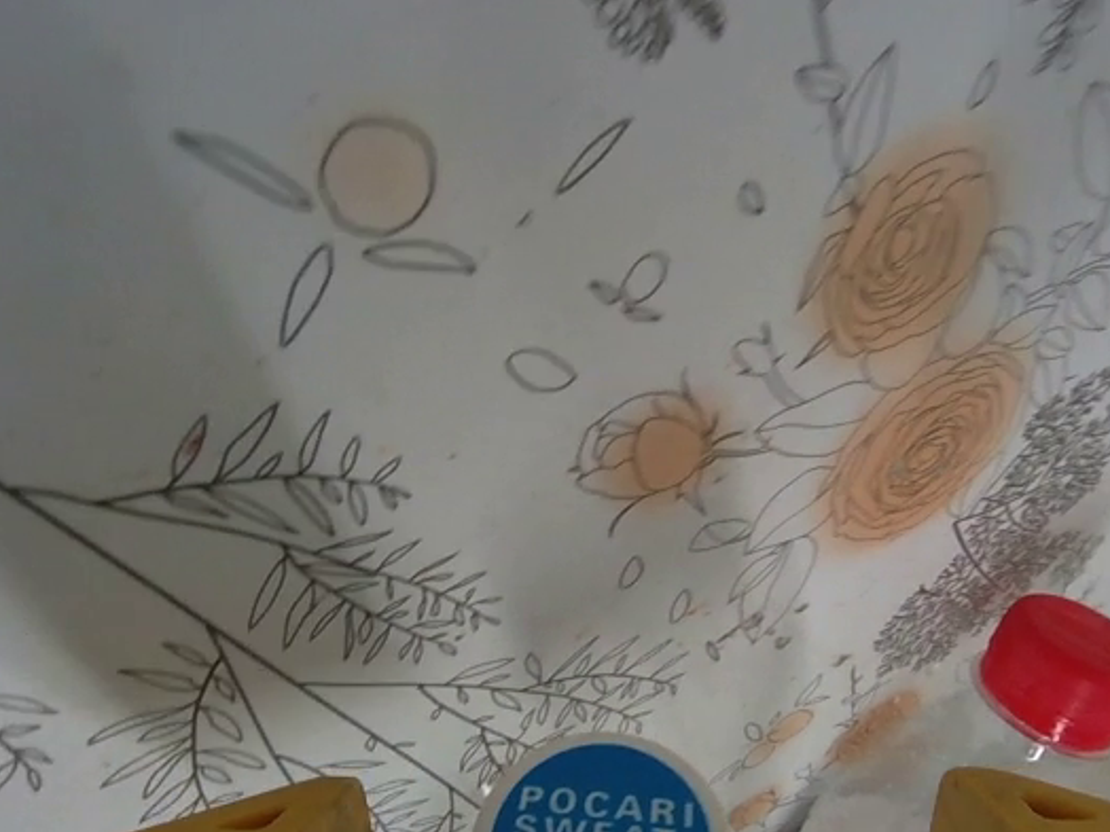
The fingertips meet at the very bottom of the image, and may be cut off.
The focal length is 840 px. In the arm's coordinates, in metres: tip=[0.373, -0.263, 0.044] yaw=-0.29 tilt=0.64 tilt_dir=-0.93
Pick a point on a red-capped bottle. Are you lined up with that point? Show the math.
Red-capped bottle: pixel (1062, 674)
Going straight down, the gripper lands at: (649, 810)
Gap right in the picture ~ 0.095 m
Gap up in the picture ~ -0.054 m (measured in the arm's xy plane; from this camera angle, the point appears above the landing spot)
Picture right, in the arm's axes = (cos(yaw), sin(yaw)) = (cos(-0.29), sin(-0.29)) = (0.958, -0.286)
Picture up, in the arm's axes = (-sin(yaw), cos(yaw)) = (0.286, 0.958)
Move = gap right * picture right + gap up * picture up = 0.095 * (0.958, -0.286) + (-0.054) * (0.286, 0.958) = (0.076, -0.079) m
New position = tip + move = (0.373, -0.263) + (0.076, -0.079) = (0.449, -0.342) m
Distance to move = sqrt(0.076**2 + (-0.079)**2) = 0.110 m
Lined up (within 0.02 m)? 0.110 >= 0.02, so no
